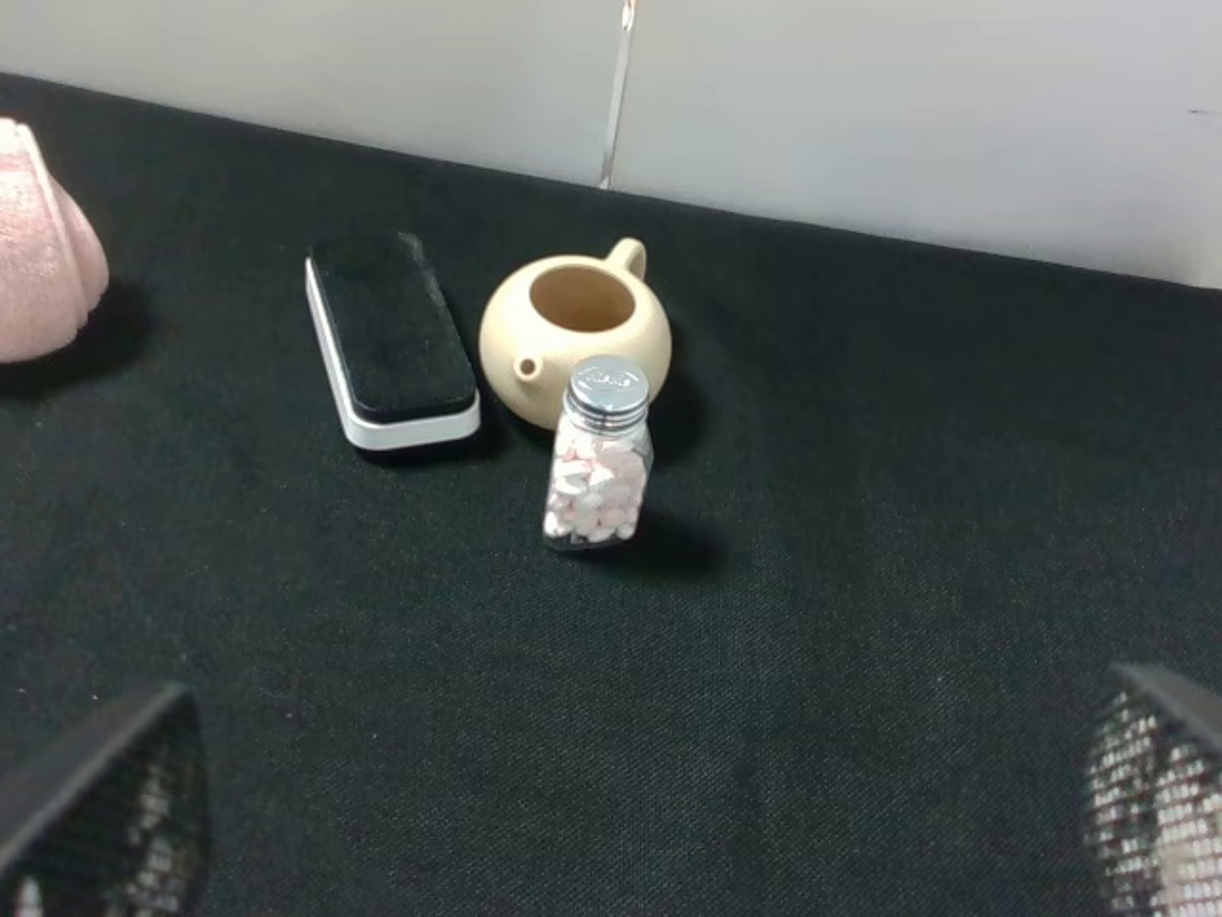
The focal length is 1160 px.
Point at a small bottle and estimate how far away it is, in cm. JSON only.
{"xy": [604, 449], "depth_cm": 44.7}
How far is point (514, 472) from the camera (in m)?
0.516
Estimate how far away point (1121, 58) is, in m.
0.619
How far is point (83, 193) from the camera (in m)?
0.598
